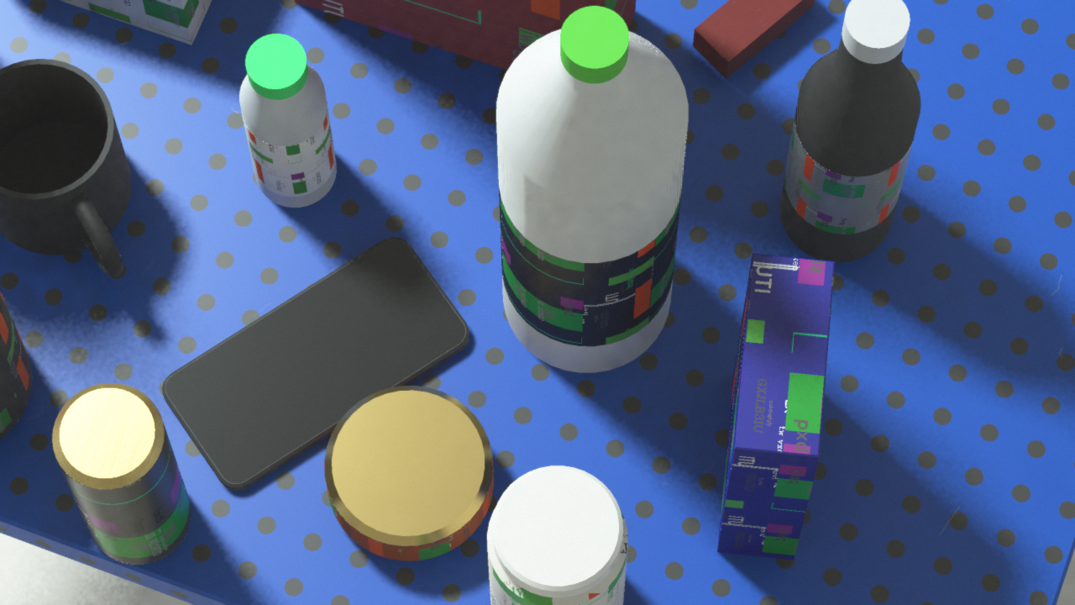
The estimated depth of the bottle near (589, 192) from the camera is 1.5 m.
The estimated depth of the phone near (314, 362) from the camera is 1.7 m.
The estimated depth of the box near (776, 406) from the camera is 1.5 m.
